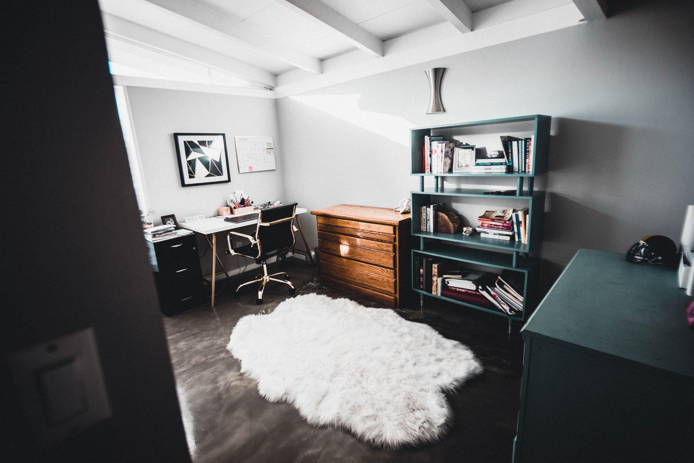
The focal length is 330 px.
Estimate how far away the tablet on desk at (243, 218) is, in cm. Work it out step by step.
Opposite edges: (224, 220), (259, 214)
True size ≈ 39.4 cm
Size in the image = √((259 - 224)² + (220 - 214)²) = 36 px
Depth = focal length · true size / size in the image = 330 · 39.4 / 36 = 361.2 cm
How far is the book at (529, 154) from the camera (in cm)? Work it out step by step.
Opposite edges: (529, 137), (527, 173)
True size ≈ 25.6 cm
Size in the image = √((529 - 527)² + (173 - 137)²) = 36 px
Depth = focal length · true size / size in the image = 330 · 25.6 / 36 = 234.7 cm
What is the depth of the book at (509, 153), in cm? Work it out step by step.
Opposite edges: (509, 135), (508, 171)
True size ≈ 26.8 cm
Size in the image = √((509 - 508)² + (171 - 135)²) = 36 px
Depth = focal length · true size / size in the image = 330 · 26.8 / 36 = 245.7 cm
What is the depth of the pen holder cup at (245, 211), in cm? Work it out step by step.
Opposite edges: (232, 212), (255, 208)
True size ≈ 28.5 cm
Size in the image = √((255 - 232)² + (212 - 208)²) = 23 px
Depth = focal length · true size / size in the image = 330 · 28.5 / 23 = 408.9 cm
